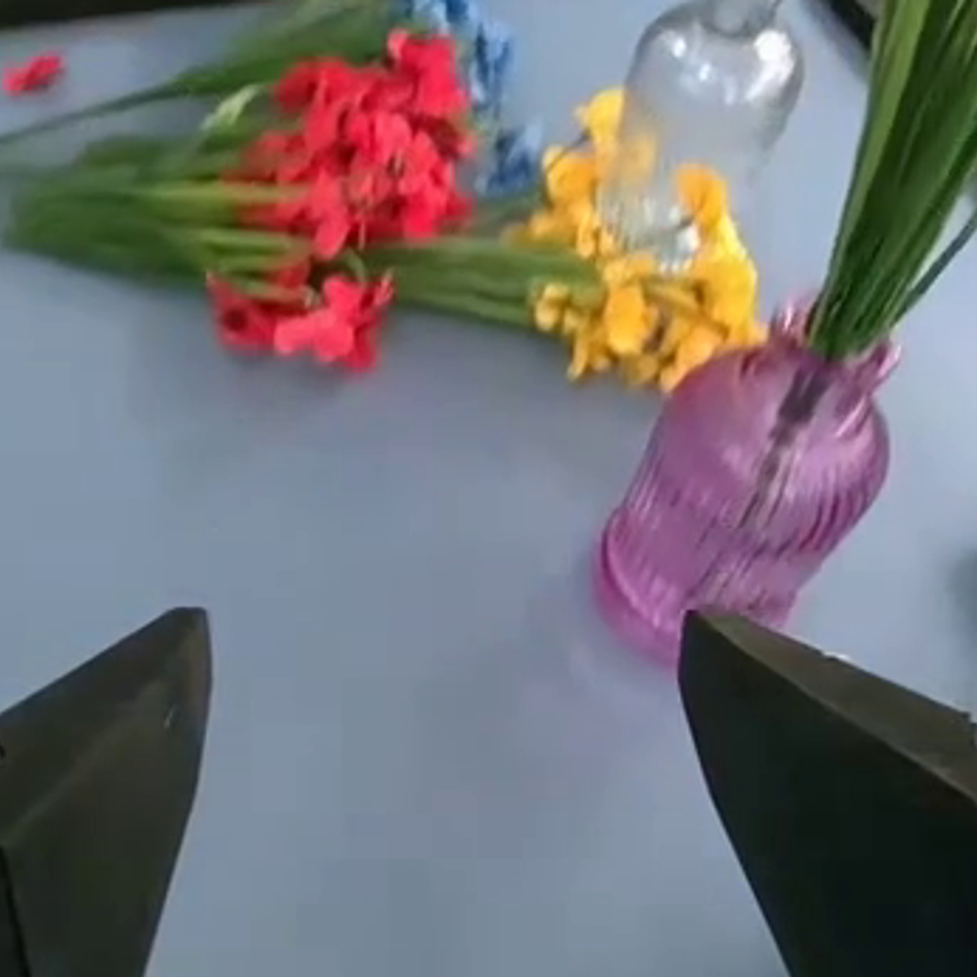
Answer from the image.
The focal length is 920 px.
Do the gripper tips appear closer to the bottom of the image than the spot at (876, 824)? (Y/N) N
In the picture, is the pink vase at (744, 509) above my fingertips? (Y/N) Y
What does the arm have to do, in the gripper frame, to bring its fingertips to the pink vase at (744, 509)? right 8.2 centimeters, down 2.9 centimeters and forward 12.2 centimeters
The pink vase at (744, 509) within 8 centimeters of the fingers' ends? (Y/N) N
